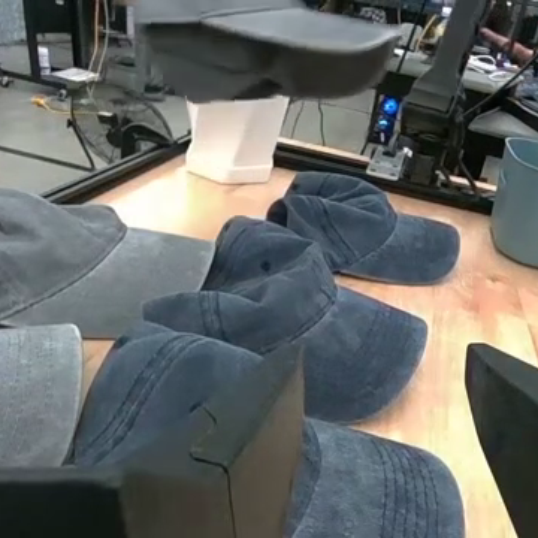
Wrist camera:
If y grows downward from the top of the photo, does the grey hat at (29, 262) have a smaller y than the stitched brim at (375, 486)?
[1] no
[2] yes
2

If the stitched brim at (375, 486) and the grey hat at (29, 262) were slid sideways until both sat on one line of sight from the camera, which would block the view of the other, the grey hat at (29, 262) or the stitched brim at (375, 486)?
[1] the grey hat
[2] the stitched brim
2

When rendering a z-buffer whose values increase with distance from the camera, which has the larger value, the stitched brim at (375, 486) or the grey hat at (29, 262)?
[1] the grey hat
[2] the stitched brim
1

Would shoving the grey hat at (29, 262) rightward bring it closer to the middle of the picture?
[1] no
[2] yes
2

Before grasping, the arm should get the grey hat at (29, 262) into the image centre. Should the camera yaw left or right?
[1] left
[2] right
1

